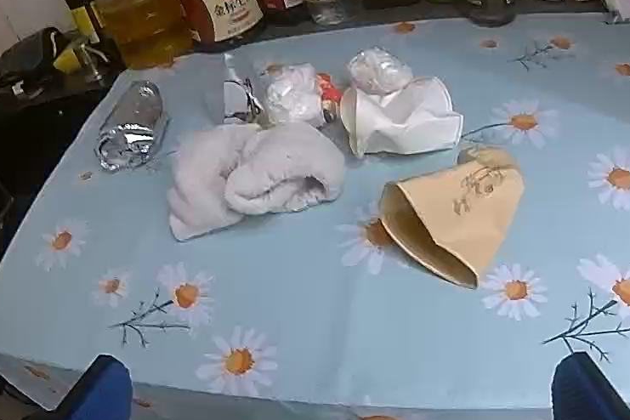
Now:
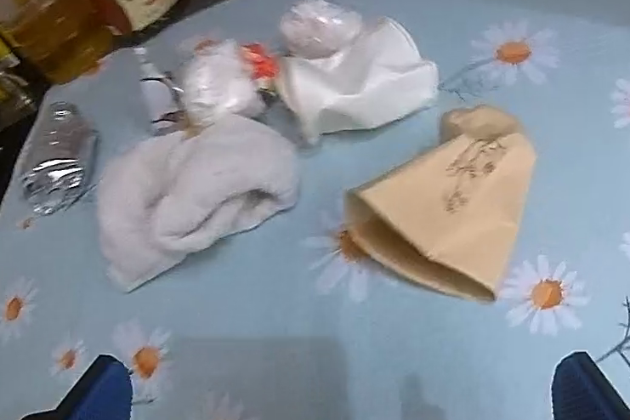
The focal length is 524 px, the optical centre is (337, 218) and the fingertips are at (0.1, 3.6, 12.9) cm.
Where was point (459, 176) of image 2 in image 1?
[467, 188]
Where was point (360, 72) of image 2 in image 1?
[406, 111]
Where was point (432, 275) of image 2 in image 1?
[435, 260]
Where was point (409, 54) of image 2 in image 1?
[445, 106]
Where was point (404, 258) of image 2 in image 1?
[417, 244]
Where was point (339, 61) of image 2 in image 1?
[390, 100]
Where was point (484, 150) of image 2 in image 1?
[488, 175]
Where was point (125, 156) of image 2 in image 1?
[206, 132]
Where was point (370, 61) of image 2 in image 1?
[415, 104]
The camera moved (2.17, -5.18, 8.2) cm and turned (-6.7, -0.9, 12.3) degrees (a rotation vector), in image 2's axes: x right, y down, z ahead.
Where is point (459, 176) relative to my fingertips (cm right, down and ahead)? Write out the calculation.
Same point in image 1: (467, 188)
Lens distortion: small
Corrected for the turn = (467, 188) rotated by (6.7, 0.9, -12.3) degrees = (462, 97)
Disparity in y = 97 - 176 = -79 px
Pixels from centre = 97 - 218 = -121 px
Depth = (focal length * move down - pixels from centre * move ahead) / disparity = (524 * (-5.18) - (-121) * 8.2) / (-79) = (-2714.32 - (-992.2)) / (-79) = -1722.12 / (-79) = 21.8 cm
Right of the camera = (x - centre x) * depth / focal length = (459 - 337) * 21.8 / 524 = 5.1 cm
Down from the camera = (y - centre y) * depth / focal length = (176 - 218) * 21.8 / 524 = -1.7 cm
Offset = (right, down, depth) - fingertips = (5.1, -1.7, 21.8) - (0.1, 3.6, 12.9) = (5.0, -5.3, 8.9) cm
Between the fingers? no
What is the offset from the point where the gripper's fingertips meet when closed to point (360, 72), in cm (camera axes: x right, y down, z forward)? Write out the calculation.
Same point in image 1: (406, 111)
Lens distortion: small
Corrected for the turn = (406, 111) rotated by (6.7, 0.9, -12.3) degrees = (385, 32)
Disparity in y = 32 - 72 = -40 px
Pixels from centre = 32 - 218 = -186 px
Depth = (focal length * move down - pixels from centre * move ahead) / disparity = (524 * (-5.18) - (-186) * 8.2) / (-40) = (-2714.32 - (-1525.2)) / (-40) = -1189.12 / (-40) = 29.7 cm
Right of the camera: about 1.4 cm
Down from the camera: about -8.5 cm
Offset = (right, down, depth) - fingertips = (1.4, -8.5, 29.7) - (0.1, 3.6, 12.9) = (1.3, -12.1, 16.8) cm
Between the fingers? no
